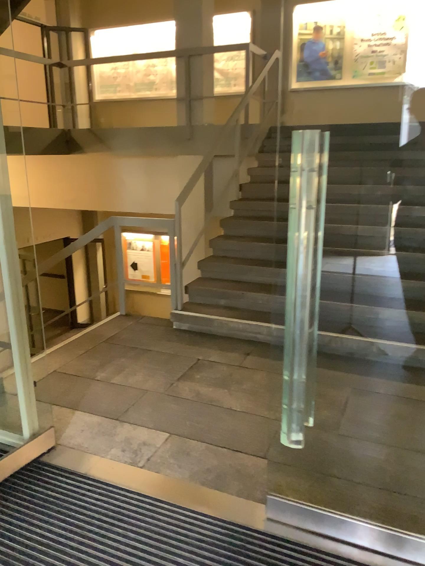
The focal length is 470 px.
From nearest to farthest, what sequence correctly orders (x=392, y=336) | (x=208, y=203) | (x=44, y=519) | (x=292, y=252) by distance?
1. (x=292, y=252)
2. (x=44, y=519)
3. (x=392, y=336)
4. (x=208, y=203)

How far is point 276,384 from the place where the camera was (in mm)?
3131

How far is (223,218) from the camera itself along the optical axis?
4969mm

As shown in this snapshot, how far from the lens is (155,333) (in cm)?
399

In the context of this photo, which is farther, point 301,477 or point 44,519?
point 301,477

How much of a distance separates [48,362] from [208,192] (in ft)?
7.65

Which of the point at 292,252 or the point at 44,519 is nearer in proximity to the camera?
the point at 292,252

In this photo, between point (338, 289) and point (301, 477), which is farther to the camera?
point (338, 289)

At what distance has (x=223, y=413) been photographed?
2748 millimetres

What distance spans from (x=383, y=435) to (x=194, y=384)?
119cm

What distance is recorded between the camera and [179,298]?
160 inches

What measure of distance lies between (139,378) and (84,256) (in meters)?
1.67

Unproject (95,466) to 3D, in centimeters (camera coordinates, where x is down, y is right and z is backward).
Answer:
(92, -56, -226)

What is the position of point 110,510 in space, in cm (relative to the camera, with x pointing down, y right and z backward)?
(99, -43, -199)

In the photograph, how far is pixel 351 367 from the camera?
3.31 m

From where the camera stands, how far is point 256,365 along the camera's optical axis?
3.38 meters

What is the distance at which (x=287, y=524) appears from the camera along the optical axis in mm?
1898

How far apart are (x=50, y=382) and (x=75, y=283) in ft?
4.97

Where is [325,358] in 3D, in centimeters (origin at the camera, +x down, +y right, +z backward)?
(60, 84, -346)

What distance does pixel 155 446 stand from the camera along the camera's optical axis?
2.43 metres

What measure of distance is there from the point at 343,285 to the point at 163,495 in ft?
7.94

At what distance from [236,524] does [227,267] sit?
9.04 ft

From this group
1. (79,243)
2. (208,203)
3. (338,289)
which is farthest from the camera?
(208,203)
